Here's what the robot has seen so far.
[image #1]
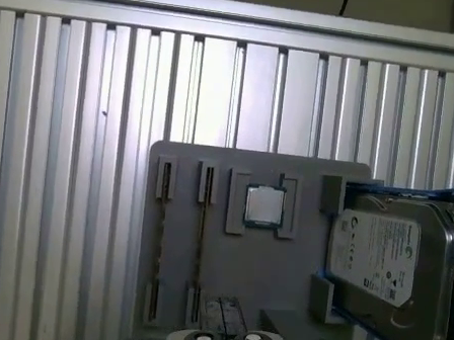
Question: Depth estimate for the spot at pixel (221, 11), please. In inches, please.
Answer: Roughly 14.4 in.

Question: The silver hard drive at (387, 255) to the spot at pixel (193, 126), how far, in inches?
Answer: Roughly 7.5 in.

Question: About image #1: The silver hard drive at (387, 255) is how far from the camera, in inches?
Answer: Roughly 11.4 in.

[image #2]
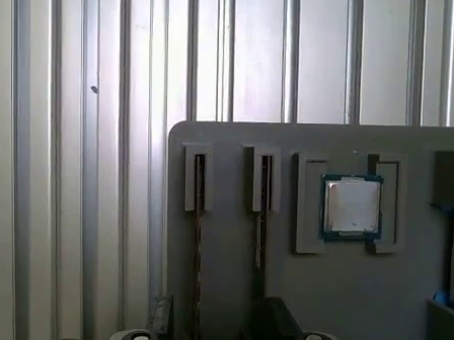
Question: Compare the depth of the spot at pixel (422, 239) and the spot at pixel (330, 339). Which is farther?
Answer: The spot at pixel (422, 239).

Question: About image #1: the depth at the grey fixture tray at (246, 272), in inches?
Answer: Roughly 14.3 in.

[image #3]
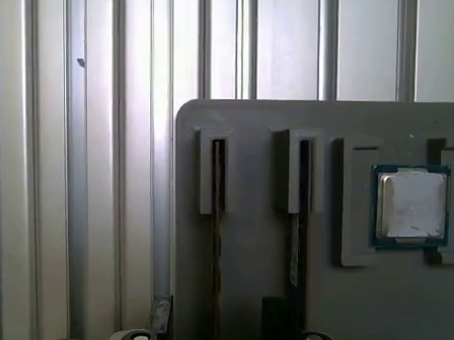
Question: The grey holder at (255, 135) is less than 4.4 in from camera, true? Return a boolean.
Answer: False

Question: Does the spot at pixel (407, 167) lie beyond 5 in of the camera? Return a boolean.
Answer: True

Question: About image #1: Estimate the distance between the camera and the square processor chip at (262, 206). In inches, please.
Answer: Roughly 13.9 in.

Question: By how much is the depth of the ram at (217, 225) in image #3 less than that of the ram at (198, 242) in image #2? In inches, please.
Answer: 1.8 in.

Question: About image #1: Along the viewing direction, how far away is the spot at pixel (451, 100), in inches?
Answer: Roughly 16.0 in.

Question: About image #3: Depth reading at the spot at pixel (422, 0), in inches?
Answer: Roughly 8.0 in.

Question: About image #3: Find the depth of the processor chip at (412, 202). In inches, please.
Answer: Roughly 7.2 in.

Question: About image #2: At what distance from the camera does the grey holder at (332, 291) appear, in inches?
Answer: Roughly 9.6 in.

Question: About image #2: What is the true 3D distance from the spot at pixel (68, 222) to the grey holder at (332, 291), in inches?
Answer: Roughly 6.4 in.

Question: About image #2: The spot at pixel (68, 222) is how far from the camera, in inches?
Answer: Roughly 9.0 in.

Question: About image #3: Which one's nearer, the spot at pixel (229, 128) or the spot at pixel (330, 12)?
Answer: The spot at pixel (229, 128).

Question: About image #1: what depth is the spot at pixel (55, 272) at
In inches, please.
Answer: Roughly 13.5 in.

